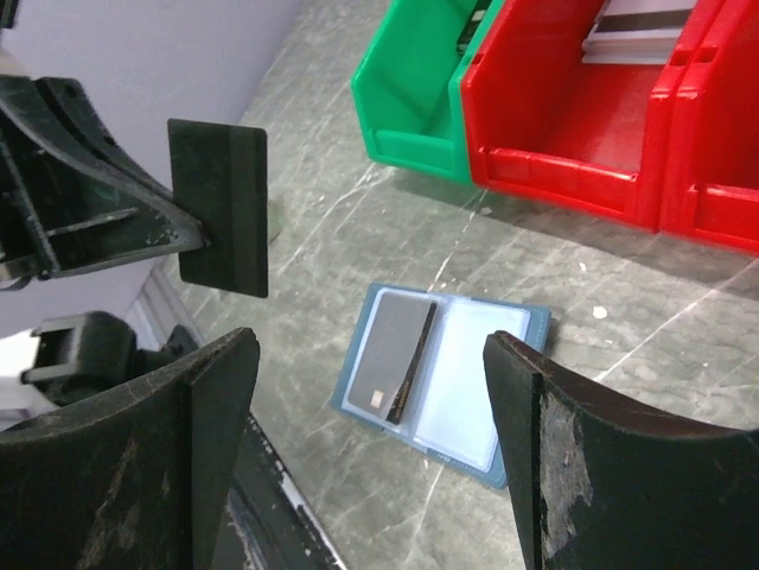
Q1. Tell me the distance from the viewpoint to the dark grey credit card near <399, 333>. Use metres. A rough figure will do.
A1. Close to 0.33 m.

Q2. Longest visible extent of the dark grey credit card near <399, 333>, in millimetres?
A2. I make the dark grey credit card near <399, 333> about 87 mm.

